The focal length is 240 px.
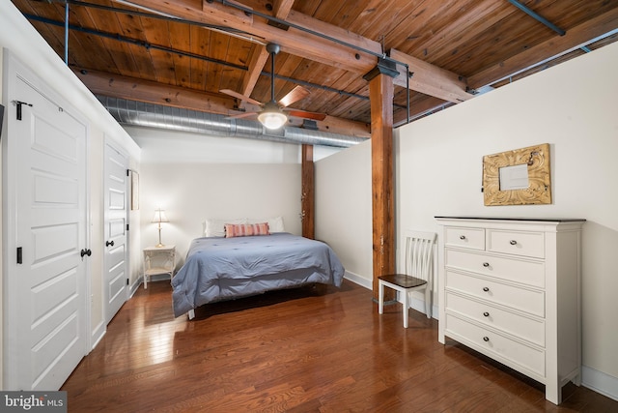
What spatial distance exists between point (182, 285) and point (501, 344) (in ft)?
9.70

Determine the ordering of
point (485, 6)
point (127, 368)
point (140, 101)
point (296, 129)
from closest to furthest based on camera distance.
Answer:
point (127, 368) → point (485, 6) → point (140, 101) → point (296, 129)

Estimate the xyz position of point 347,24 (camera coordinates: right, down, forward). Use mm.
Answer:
(402, -1914, 2521)

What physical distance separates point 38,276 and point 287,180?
13.6 ft

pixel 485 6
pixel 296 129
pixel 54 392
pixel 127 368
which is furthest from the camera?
pixel 296 129

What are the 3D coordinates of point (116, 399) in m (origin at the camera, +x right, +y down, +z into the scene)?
(-1.26, 1.26, 1.56)

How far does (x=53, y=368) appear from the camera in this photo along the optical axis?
1580mm

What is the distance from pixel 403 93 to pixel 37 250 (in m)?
4.54

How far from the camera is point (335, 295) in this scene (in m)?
3.42

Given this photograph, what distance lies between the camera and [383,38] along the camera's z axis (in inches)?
107

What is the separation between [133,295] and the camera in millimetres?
3480

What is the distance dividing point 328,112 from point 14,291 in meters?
4.69

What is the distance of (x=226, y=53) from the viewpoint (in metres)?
2.91

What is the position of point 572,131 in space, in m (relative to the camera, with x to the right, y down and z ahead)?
(1.88, -0.54, 1.71)

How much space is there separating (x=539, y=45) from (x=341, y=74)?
227 centimetres

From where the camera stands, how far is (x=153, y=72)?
3.33m

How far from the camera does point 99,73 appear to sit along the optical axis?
3.28 m

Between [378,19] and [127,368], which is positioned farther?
[378,19]

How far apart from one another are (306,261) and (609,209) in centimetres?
272

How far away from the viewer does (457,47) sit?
2.85 meters

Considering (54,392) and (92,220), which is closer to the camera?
(54,392)

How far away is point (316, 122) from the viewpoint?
4840 mm
